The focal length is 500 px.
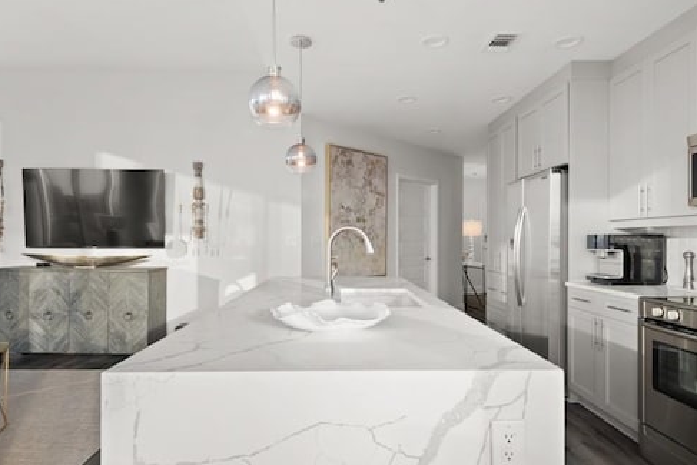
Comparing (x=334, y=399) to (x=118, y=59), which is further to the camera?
(x=118, y=59)

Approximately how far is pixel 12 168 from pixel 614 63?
17.6 feet

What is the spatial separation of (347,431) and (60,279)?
13.7 ft

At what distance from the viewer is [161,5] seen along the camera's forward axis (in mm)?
3212

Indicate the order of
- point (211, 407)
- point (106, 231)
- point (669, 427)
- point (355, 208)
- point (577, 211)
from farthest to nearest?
point (355, 208), point (106, 231), point (577, 211), point (669, 427), point (211, 407)

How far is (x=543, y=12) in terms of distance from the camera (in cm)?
316

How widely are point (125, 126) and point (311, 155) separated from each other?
85.1 inches

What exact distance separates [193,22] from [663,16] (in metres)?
3.04

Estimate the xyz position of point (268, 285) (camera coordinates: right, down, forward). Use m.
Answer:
(-0.52, 0.34, 3.18)

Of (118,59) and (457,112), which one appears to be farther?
(457,112)

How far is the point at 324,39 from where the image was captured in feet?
11.9

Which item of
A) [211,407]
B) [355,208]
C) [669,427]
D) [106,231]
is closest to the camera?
[211,407]

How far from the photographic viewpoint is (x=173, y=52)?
4.12 meters

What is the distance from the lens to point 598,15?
3.15 m

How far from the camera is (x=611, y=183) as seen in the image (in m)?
3.76

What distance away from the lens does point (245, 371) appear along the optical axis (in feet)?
3.65

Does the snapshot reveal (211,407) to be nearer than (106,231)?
Yes

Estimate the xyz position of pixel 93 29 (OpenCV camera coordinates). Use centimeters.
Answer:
(-187, -149, 365)

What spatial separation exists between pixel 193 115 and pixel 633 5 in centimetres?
365

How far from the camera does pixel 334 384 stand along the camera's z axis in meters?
1.11

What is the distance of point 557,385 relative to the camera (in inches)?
43.7

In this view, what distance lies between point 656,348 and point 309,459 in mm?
2256

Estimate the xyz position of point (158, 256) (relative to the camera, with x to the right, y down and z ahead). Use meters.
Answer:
(-1.84, 0.24, 4.77)
